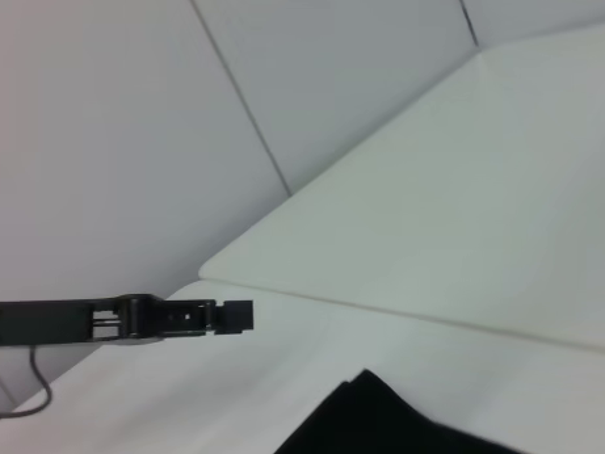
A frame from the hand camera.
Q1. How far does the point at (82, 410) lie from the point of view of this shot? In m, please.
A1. The scene depth at the point at (82, 410) is 0.725 meters.

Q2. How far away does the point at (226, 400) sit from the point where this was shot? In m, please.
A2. From the lens, the point at (226, 400) is about 0.626 meters away.

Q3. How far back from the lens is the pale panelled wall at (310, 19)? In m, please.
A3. The estimated depth of the pale panelled wall at (310, 19) from the camera is 1.002 meters.

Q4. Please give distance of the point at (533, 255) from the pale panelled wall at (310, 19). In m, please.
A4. Measured in 3D, the distance from the point at (533, 255) to the pale panelled wall at (310, 19) is 0.515 meters.

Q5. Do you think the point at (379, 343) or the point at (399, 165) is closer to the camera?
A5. Checking the point at (379, 343) against the point at (399, 165), the one with less depth is the point at (379, 343).

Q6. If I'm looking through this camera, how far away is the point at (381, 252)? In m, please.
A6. Along the camera's viewing axis, the point at (381, 252) is 0.731 meters out.

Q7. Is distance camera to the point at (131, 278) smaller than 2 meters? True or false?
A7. true

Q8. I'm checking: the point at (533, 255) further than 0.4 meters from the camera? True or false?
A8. true

